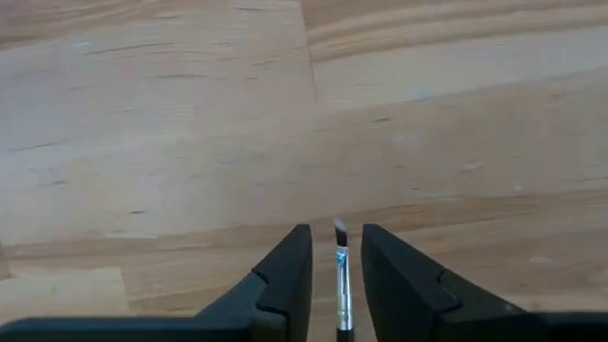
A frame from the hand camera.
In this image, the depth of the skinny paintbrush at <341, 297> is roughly 0.13 m.
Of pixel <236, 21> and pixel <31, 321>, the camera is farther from pixel <236, 21>.
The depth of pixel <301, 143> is 0.12 m.
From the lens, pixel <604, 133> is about 0.11 m away.
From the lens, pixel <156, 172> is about 0.13 m away.
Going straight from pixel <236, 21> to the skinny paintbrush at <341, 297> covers 0.10 m.
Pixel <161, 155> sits 0.13 m from the camera.
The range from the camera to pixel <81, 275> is 0.14 m.
